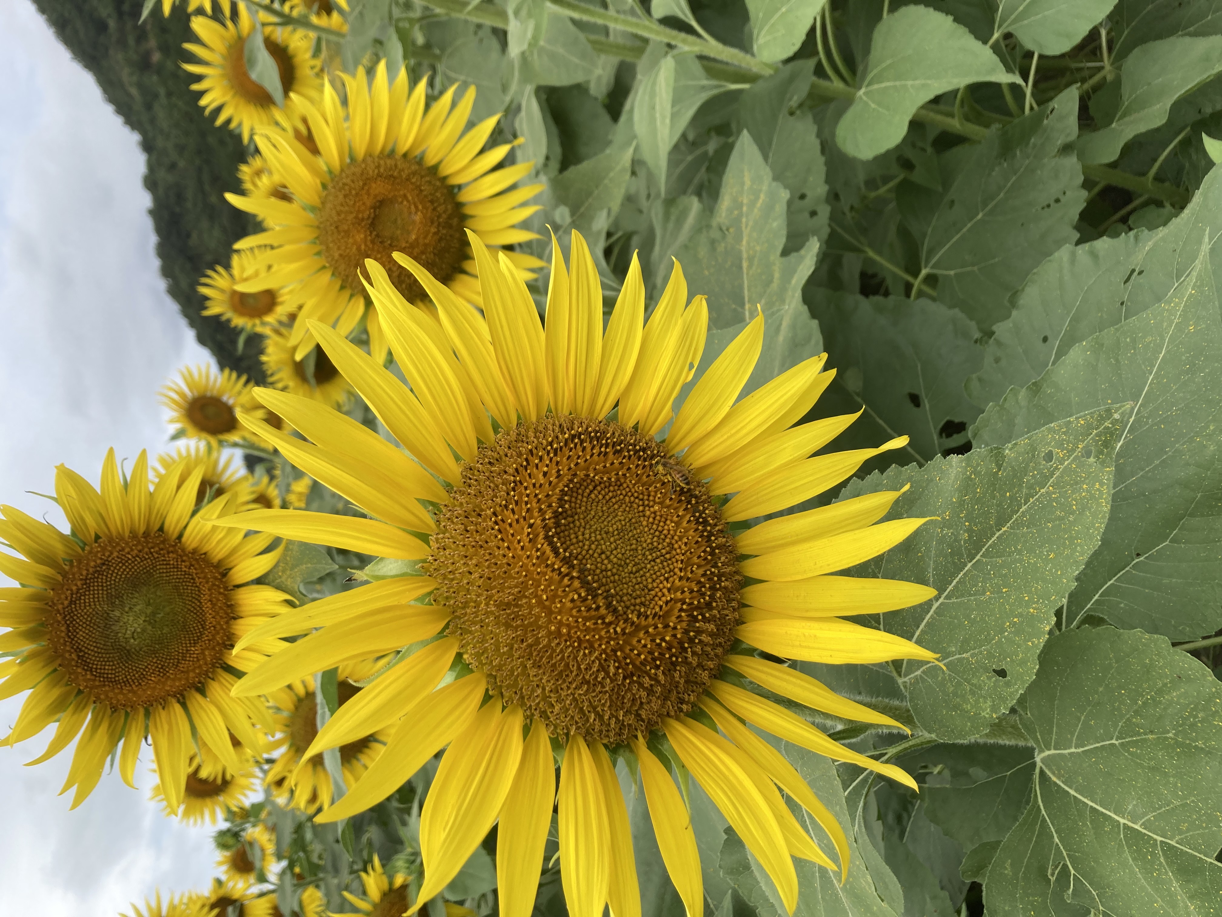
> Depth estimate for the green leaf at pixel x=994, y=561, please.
14.3 in
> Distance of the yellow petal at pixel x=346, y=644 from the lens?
14.0 in
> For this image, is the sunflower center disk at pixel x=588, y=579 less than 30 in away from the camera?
Yes
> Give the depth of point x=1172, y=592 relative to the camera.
15.8 in
